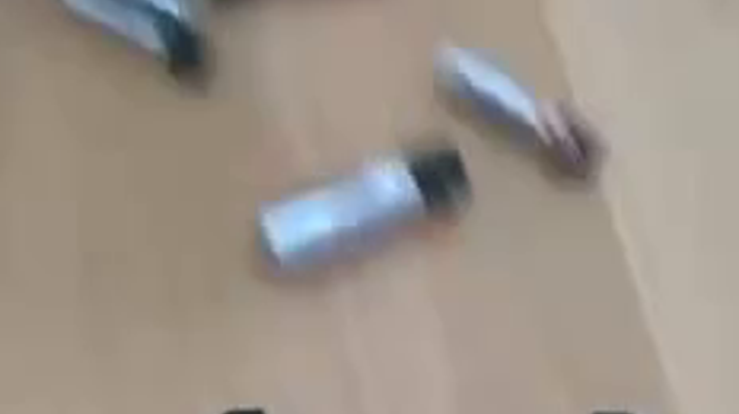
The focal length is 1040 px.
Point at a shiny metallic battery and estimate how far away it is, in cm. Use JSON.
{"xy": [476, 84], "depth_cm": 25.2}
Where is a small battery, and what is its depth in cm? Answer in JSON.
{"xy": [412, 186], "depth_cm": 23.5}
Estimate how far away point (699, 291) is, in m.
0.240
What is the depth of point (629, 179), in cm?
25.3
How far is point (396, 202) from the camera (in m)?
0.234
